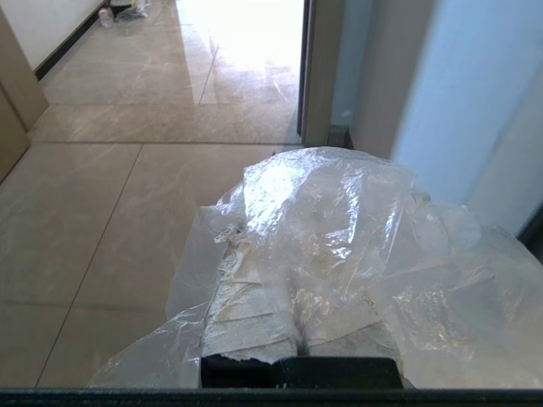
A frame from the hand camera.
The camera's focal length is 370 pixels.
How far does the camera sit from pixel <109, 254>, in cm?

approx. 91.0 centimetres

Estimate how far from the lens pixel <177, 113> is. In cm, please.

approx. 136.0 centimetres

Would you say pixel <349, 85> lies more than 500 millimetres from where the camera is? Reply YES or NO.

YES

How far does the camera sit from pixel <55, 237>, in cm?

approx. 94.6 centimetres

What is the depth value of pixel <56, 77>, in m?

approx. 1.580 metres

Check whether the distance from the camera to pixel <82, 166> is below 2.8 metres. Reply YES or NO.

YES

